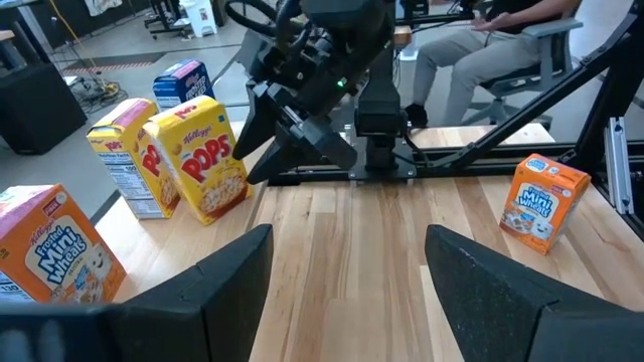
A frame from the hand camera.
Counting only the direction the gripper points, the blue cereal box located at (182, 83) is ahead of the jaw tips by 13.8 inches.
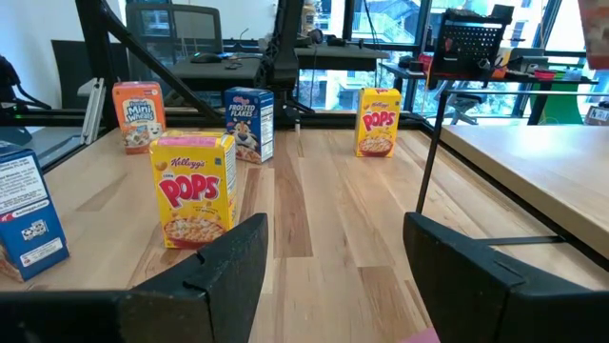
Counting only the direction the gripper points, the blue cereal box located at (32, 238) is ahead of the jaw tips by 5.9 inches.
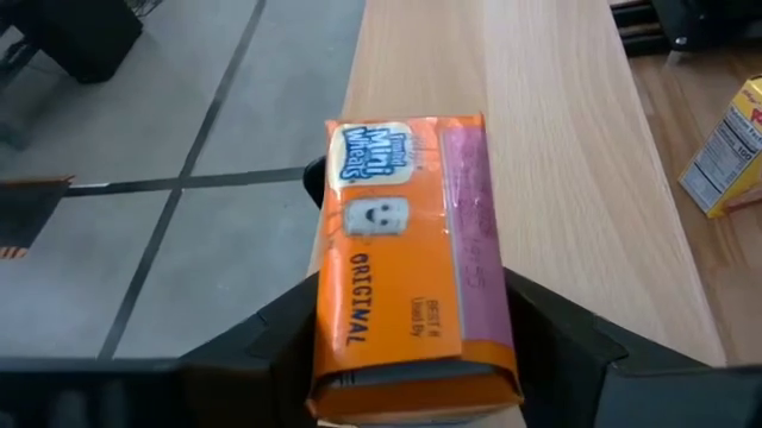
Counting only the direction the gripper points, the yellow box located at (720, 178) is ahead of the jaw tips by 7.5 inches.
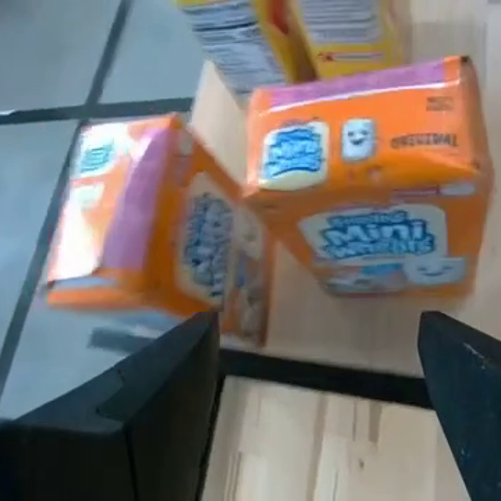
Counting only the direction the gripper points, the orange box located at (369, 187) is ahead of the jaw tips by 1.3 inches.
